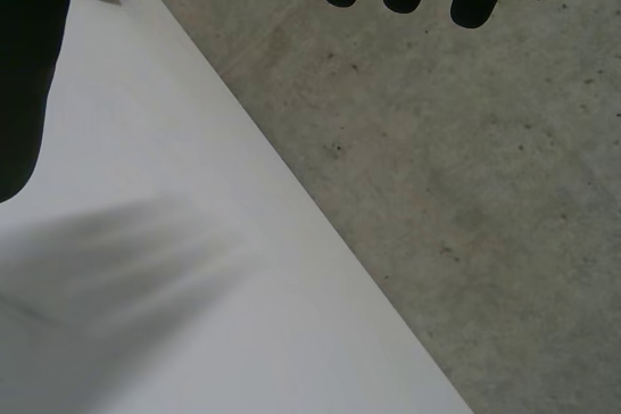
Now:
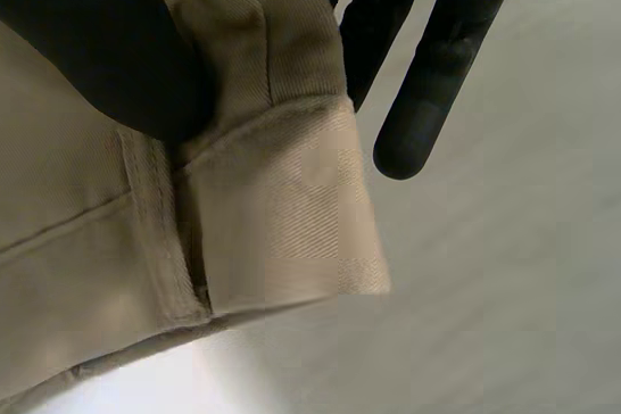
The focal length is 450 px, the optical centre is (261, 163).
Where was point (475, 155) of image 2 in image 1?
[572, 90]
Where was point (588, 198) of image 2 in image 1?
out of view
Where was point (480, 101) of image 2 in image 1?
[571, 39]
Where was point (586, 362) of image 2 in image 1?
out of view
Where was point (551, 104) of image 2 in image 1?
out of view
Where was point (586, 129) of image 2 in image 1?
out of view
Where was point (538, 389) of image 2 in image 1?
out of view
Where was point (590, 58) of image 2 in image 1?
out of view
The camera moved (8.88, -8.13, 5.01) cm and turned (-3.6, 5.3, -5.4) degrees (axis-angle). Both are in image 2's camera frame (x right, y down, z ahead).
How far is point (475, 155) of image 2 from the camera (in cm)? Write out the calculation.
Same point in image 1: (572, 90)
Lens distortion: small
Corrected for the turn = (572, 90) rotated by (3.6, -5.3, 5.4) degrees = (523, 92)
Shift in y = 92 - 155 = -63 px
Pixels from centre = 92 - 163 = -71 px
Depth = (focal length * move down - pixels from centre * move ahead) / shift = (450 * (-8.13) - (-71) * 5.01) / (-63) = (-3658.5 - (-355.71)) / (-63) = -3302.79 / (-63) = 52.4 cm
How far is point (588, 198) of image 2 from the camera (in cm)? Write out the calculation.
Same point in image 1: out of view, so can't triangulate
Depth ~ 50.0 cm
